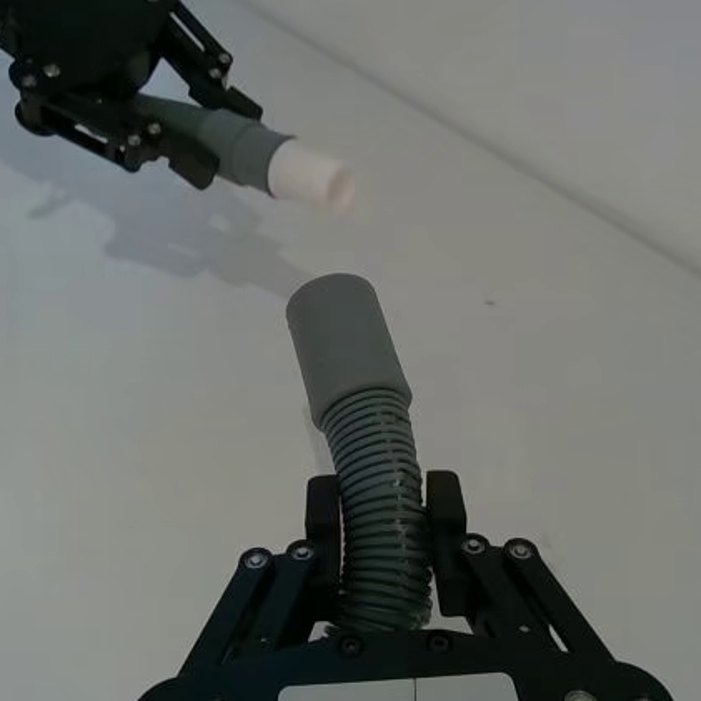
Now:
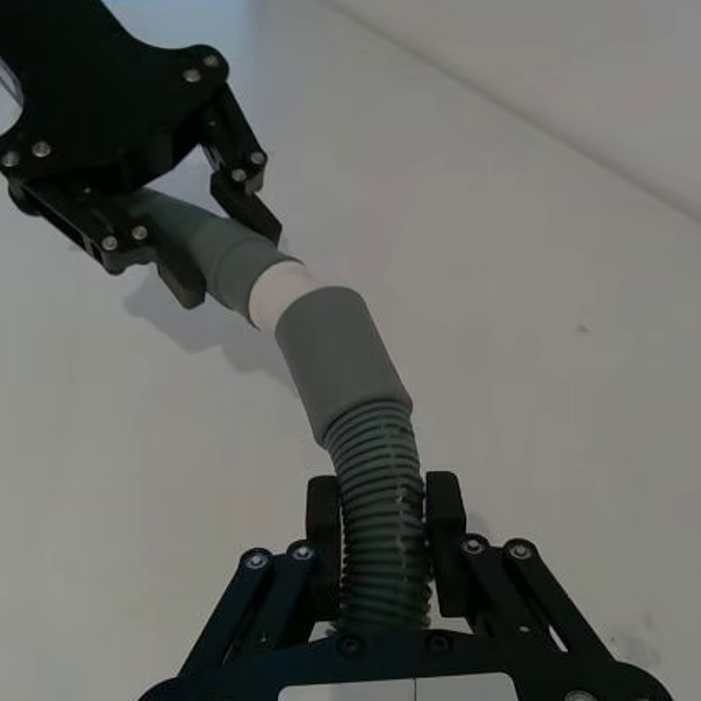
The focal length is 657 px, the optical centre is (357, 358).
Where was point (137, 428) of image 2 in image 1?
[83, 385]
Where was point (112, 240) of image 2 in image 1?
moved
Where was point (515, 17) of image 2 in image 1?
[430, 21]
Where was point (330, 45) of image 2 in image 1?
[256, 42]
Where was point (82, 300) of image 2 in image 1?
[21, 271]
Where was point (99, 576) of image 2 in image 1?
[52, 515]
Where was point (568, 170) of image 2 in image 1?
[480, 161]
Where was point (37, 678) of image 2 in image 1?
out of view
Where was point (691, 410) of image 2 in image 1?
[587, 363]
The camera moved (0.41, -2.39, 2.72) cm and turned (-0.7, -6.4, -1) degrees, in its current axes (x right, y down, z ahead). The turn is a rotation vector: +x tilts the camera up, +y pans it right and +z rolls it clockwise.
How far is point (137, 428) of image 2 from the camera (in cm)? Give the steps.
Match in image 1: (83, 385)
Lens distortion: small
Without the rotation = (83, 385) rotated by (0.7, 6.4, 1) degrees = (165, 372)
Shift in y = 372 - 428 = -56 px
Pixels from centre = 372 - 358 = 14 px
Depth = (focal length * move down - pixels from centre * move ahead) / shift = (657 * (-2.39) - 14 * 2.72) / (-56) = (-1570.23 - 38.08) / (-56) = -1608.31 / (-56) = 28.7 cm
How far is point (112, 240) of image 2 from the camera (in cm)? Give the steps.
Match in image 1: it moved, so can't triangulate
Estimated depth ≈ 20.1 cm
